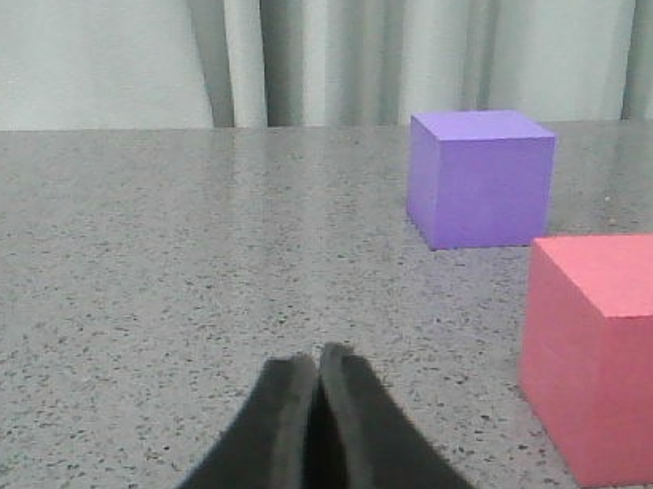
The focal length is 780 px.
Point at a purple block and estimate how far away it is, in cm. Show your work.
Location: (480, 171)
Edges: (408, 180), (550, 180)
Apparent span = 550 - 408 = 142 px
Physical span ≈ 7.9 cm
Depth = focal length × physical span / apparent span = 780 × 7.9 / 142 = 43.4 cm
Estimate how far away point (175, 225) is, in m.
0.44
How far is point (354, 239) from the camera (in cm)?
42.4
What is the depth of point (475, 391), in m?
0.29
